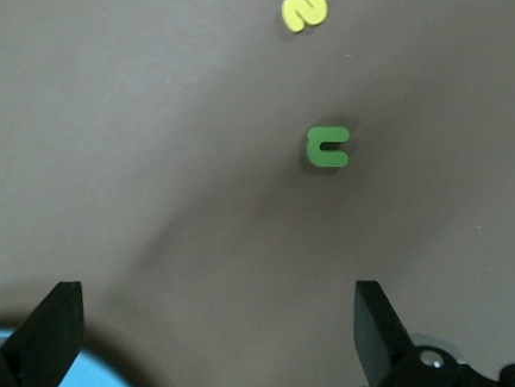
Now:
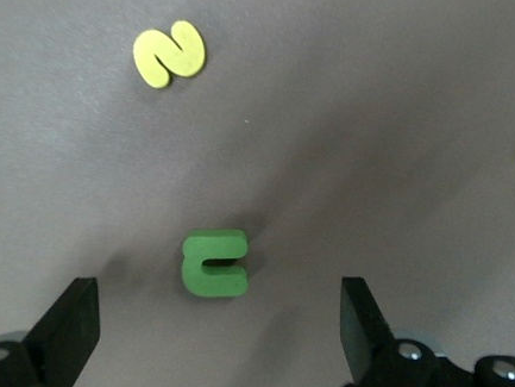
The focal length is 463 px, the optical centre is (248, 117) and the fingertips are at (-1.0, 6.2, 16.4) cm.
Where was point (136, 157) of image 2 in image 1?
[277, 77]
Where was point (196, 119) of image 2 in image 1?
[317, 53]
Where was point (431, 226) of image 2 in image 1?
[466, 128]
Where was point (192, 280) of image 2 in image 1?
[313, 155]
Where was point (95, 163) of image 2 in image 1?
[250, 80]
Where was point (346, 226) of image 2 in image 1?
[411, 127]
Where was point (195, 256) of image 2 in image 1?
[316, 139]
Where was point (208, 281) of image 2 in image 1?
[324, 156]
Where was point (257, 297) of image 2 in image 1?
[354, 169]
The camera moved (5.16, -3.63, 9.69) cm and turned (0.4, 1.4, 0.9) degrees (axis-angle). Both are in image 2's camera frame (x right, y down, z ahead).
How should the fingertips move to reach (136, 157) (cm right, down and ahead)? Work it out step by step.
Same point in image 1: (277, 77)
Lens distortion: small
Corrected for the turn = (277, 77) rotated by (-0.4, -1.4, -0.9) degrees = (265, 80)
Disparity in x = 265 − 136 = 129 px
Pixels from centre = 265 − 248 = 17 px
Depth = (focal length × move right − pixels from centre × move ahead) ÷ disparity = (463 × 5.16 − 17 × 9.69) ÷ 129 = (2389.08 − 164.73) ÷ 129 = 2224.35 ÷ 129 = 17.2 cm
Right of the camera = (x − centre x) × depth ÷ focal length = (136 − 248) × 17.2 ÷ 463 = -4.2 cm
Down from the camera = (y − centre y) × depth ÷ focal length = (157 − 117) × 17.2 ÷ 463 = 1.5 cm
Offset = (right, down, depth) − fingertips = (-4.2, 1.5, 17.2) − (-1.0, 6.2, 16.4) = (-3.2, -4.7, 0.8) cm
Is that point where the fingertips would close? no
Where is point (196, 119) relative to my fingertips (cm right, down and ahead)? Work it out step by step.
Same point in image 1: (317, 53)
Lens distortion: small
Corrected for the turn = (317, 53) rotated by (-0.4, -1.4, -0.9) degrees = (304, 56)
Disparity in x = 304 − 196 = 108 px
Pixels from centre = 304 − 248 = 56 px
Depth = (focal length × move right − pixels from centre × move ahead) ÷ disparity = (463 × 5.16 − 56 × 9.69) ÷ 108 = (2389.08 − 542.64) ÷ 108 = 1846.44 ÷ 108 = 17.1 cm
Right of the camera = (x − centre x) × depth ÷ focal length = (196 − 248) × 17.1 ÷ 463 = -1.9 cm
Down from the camera = (y − centre y) × depth ÷ focal length = (119 − 117) × 17.1 ÷ 463 = 0.1 cm
Offset = (right, down, depth) − fingertips = (-1.9, 0.1, 17.1) − (-1.0, 6.2, 16.4) = (-0.9, -6.1, 0.7) cm
Is that point where the fingertips would close? no
